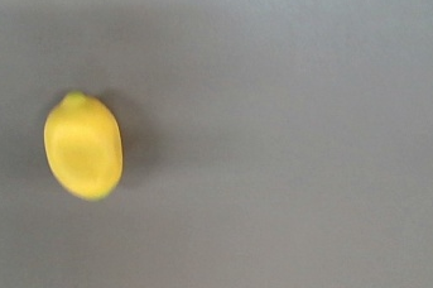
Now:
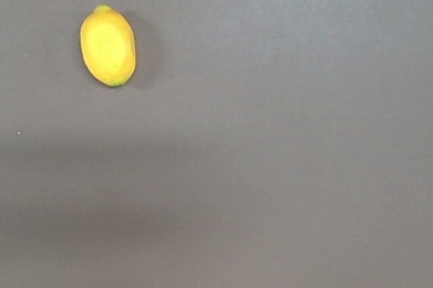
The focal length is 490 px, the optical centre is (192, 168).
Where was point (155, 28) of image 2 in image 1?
[147, 113]
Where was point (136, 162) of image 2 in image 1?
[128, 274]
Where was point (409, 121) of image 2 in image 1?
out of view
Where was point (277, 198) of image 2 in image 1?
out of view
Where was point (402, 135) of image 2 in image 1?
out of view
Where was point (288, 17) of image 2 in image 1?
[328, 97]
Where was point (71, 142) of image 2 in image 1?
[43, 251]
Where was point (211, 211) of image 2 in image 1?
out of view
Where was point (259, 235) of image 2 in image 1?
out of view
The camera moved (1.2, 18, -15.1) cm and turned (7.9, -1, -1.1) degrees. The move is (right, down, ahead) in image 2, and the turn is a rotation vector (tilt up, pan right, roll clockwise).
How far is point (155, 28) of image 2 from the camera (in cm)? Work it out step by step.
Same point in image 1: (147, 113)
Lens distortion: small
Corrected for the turn = (147, 113) rotated by (-7.9, 1, 1.1) degrees = (156, 180)
Parallax in y = 180 − 28 = 152 px
Pixels from centre = 180 − 168 = 12 px
Depth = (focal length × move down − pixels from centre × move ahead) ÷ parallax = (490 × 18 − 12 × (-15.1)) ÷ 152 = (8820 − (-181.2)) ÷ 152 = 9001.2 ÷ 152 = 59.2 cm
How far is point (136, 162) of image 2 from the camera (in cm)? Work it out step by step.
Same point in image 1: (128, 274)
Lens distortion: small
Corrected for the turn = (128, 274) rotated by (-7.9, 1, 1.1) degrees = (132, 346)
Parallax in y = 346 − 162 = 184 px
Pixels from centre = 346 − 168 = 178 px
Depth = (focal length × move down − pixels from centre × move ahead) ÷ parallax = (490 × 18 − 178 × (-15.1)) ÷ 184 = (8820 − (-2687.8)) ÷ 184 = 11507.8 ÷ 184 = 62.5 cm
